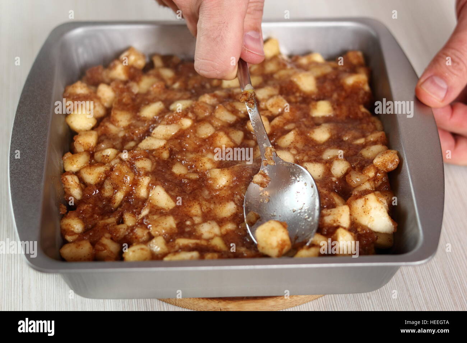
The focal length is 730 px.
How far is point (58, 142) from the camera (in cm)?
45.3
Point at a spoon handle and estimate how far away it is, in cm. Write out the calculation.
Position in the image: (253, 108)
Edges: (240, 58), (265, 158)
Span in pixels = sqrt((265 - 240)**2 + (158 - 58)**2) = 103 px
Actual span ~ 6.3 cm
Depth = focal length * actual span / span in pixels = 730 * 6.3 / 103 = 44.7 cm
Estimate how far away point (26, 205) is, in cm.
40.0
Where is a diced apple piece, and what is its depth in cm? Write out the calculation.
Position in the image: (371, 214)
Edges: (352, 199), (394, 230)
Span in pixels = sqrt((394 - 352)**2 + (230 - 199)**2) = 52 px
Actual span ~ 3.0 cm
Depth = focal length * actual span / span in pixels = 730 * 3.0 / 52 = 42.1 cm
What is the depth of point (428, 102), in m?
0.46
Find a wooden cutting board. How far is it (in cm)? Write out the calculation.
Position in the image: (241, 302)
Edges: (160, 299), (321, 295)
Span in pixels = sqrt((321 - 160)**2 + (299 - 295)**2) = 161 px
Actual span ~ 9.3 cm
Depth = focal length * actual span / span in pixels = 730 * 9.3 / 161 = 42.2 cm
